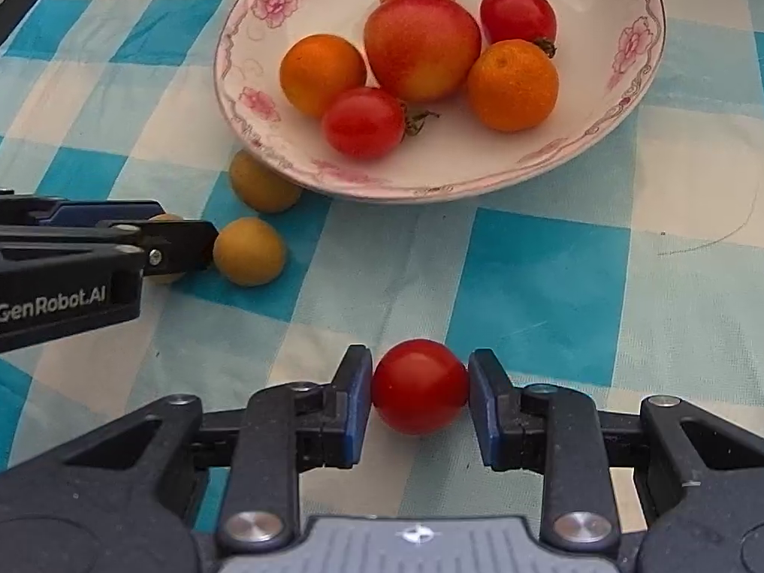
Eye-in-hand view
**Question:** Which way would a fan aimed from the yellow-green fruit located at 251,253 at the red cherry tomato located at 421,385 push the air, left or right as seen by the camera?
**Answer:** right

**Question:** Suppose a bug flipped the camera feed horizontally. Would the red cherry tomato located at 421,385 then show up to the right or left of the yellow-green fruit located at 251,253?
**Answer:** left

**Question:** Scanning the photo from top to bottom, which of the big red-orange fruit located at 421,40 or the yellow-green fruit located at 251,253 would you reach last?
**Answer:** the yellow-green fruit

